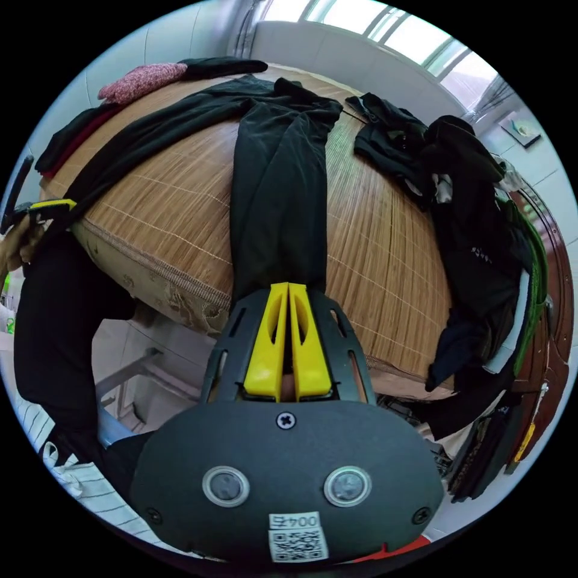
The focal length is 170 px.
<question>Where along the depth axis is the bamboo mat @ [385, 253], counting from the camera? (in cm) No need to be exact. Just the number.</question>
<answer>25</answer>
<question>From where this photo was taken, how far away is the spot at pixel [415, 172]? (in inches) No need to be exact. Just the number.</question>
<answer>11</answer>
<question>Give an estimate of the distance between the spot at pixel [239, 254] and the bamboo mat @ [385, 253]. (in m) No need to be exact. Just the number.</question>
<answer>0.22</answer>
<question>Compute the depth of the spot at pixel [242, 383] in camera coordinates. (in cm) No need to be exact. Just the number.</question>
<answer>6</answer>
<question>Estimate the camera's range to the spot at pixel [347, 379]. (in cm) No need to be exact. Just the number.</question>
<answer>6</answer>
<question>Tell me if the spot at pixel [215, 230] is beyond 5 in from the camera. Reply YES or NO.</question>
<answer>YES.</answer>
